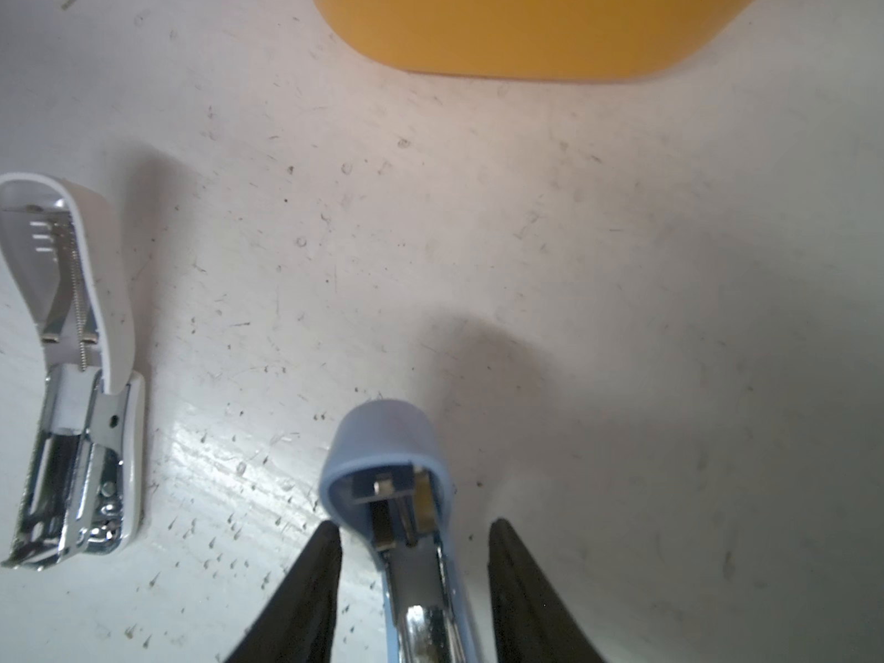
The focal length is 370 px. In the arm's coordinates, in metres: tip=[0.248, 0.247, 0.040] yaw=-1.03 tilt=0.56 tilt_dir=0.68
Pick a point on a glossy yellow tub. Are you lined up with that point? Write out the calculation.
Glossy yellow tub: at (529, 38)
Spot straight below the gripper: (410, 538)
Gap right in the image: about 0.033 m
Gap up in the image: about 0.126 m
Image right, in the arm's axes = (cos(yaw), sin(yaw)) = (cos(-1.03), sin(-1.03)) = (0.515, -0.857)
Image up, in the arm's axes = (-sin(yaw), cos(yaw)) = (0.857, 0.515)
Move = gap right * image right + gap up * image up = 0.033 * (0.515, -0.857) + 0.126 * (0.857, 0.515) = (0.125, 0.037) m
Target = tip + move = (0.248, 0.247) + (0.125, 0.037) = (0.373, 0.284) m
Distance to move = sqrt(0.125^2 + 0.037^2) = 0.130 m
Lined up (within 0.02 m)? 0.130 >= 0.02, so no
